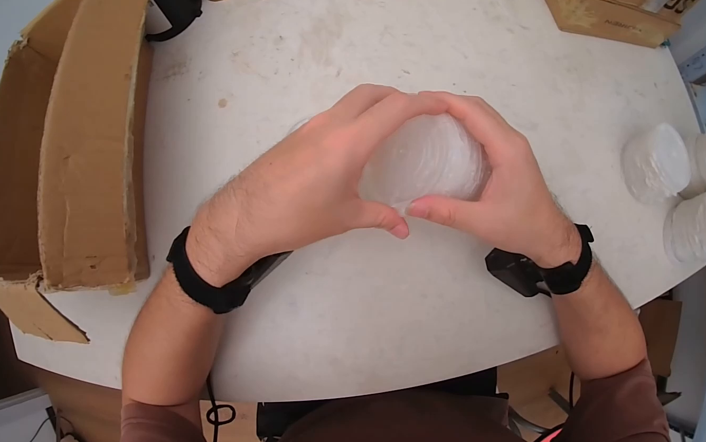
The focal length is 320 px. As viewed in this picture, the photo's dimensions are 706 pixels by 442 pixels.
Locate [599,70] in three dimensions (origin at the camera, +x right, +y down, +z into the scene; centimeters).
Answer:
(36.0, -21.6, 33.5)

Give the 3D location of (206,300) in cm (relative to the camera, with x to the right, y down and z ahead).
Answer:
(-10.1, 5.5, 20.2)

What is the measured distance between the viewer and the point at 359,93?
8.50 inches

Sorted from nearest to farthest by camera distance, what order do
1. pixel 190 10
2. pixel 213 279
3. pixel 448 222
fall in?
pixel 213 279 → pixel 448 222 → pixel 190 10

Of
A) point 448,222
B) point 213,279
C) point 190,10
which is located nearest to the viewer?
point 213,279

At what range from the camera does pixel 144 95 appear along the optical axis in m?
0.352

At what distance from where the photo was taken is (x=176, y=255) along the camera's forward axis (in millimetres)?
201

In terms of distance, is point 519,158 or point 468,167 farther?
point 468,167

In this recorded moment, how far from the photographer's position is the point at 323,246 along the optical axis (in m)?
0.331

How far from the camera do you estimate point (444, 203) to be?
21.8 cm

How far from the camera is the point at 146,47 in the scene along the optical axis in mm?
358

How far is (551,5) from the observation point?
33.5cm

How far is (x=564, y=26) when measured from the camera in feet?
1.094

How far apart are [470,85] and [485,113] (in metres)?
0.158

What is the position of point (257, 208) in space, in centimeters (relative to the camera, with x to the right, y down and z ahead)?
(-5.5, -0.7, 18.2)

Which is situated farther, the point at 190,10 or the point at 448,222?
the point at 190,10

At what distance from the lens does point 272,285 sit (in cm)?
32.6

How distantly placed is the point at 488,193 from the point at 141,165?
0.392 m

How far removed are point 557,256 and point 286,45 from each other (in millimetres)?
372

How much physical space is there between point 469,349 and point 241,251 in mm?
262

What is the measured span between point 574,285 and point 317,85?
33.8 cm

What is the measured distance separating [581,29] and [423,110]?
38.2 cm
